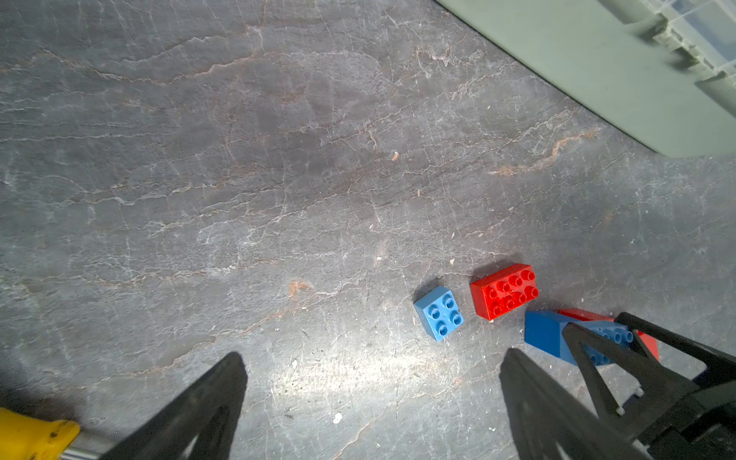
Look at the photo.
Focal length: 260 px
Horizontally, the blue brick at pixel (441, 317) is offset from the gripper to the right.
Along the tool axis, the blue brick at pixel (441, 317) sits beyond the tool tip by 105 mm.
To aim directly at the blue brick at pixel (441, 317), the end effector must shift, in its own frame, down.
